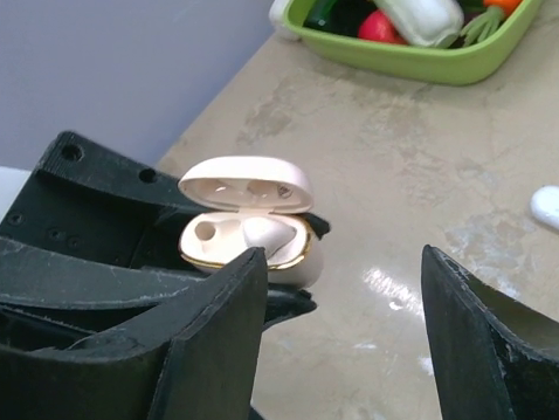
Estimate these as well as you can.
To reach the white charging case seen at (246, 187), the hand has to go left.
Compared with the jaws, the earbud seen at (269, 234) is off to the left.
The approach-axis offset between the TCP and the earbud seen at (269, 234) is 0.5 inches.
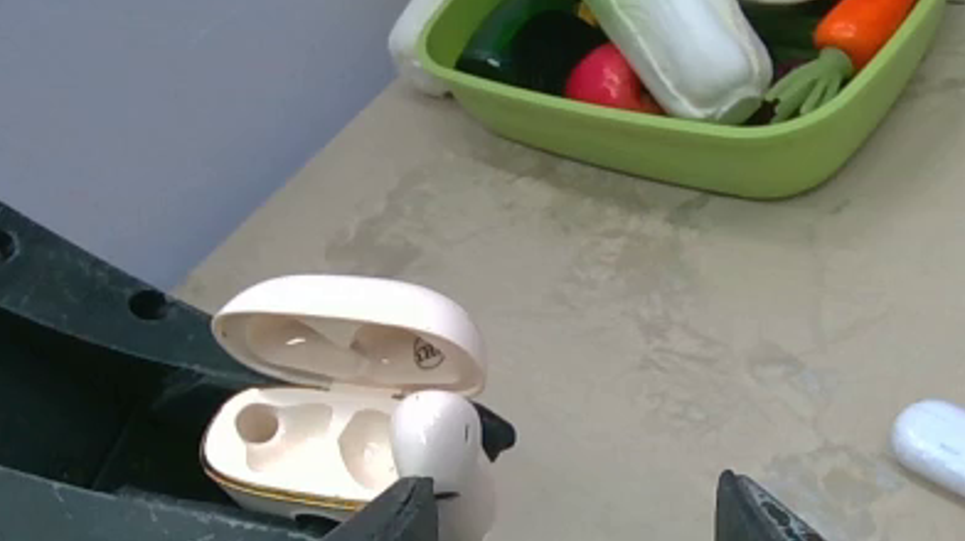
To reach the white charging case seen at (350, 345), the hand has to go left.
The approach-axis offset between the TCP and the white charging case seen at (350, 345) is 1.4 inches.
